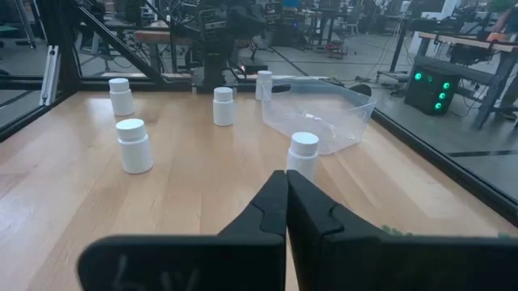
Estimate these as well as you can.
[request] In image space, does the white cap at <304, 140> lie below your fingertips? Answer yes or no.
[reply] No.
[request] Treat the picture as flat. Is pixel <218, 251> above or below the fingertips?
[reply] Below.
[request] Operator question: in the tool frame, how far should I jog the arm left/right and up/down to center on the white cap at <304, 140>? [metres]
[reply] 0.049 to the right, 0.059 down
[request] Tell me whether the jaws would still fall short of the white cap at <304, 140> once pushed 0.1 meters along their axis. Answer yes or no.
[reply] Yes.
